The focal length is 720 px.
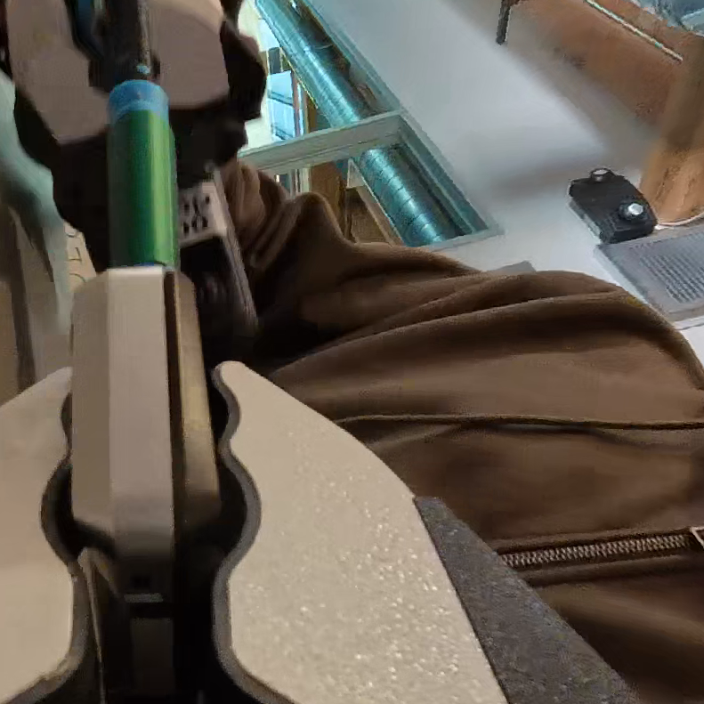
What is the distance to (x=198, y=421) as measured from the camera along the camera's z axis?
89mm

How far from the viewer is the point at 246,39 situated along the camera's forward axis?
0.25 meters

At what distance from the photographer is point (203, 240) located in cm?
31.0

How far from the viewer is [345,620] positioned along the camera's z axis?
0.252 feet

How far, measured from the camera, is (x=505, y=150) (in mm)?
3291

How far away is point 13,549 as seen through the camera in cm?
7.6

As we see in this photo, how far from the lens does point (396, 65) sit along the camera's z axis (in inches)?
152.65

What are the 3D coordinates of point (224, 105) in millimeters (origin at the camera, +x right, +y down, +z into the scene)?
(-49, -87, 267)

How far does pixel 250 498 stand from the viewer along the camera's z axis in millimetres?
93

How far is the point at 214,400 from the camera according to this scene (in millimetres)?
118
